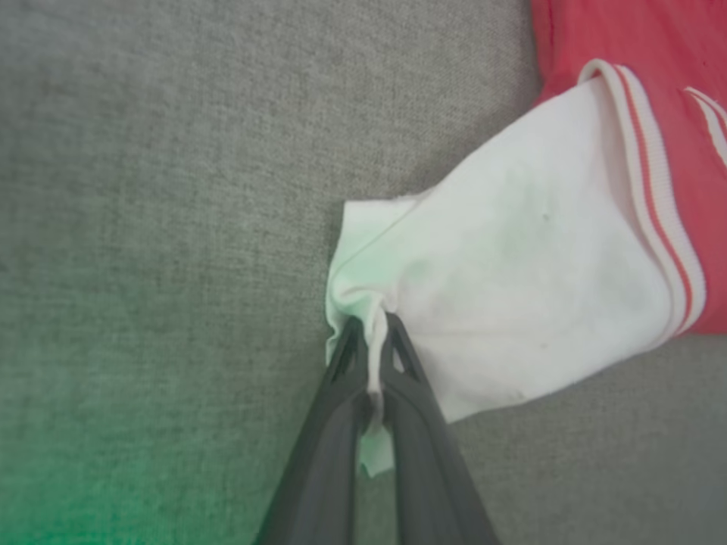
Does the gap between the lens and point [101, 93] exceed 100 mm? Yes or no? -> no
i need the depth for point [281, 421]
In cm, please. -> ~8.1 cm
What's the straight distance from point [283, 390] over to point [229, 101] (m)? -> ~0.065 m
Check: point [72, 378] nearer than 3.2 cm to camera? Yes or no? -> no
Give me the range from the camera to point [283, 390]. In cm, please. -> ~8.2 cm
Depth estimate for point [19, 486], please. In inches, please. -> ~2.6 in
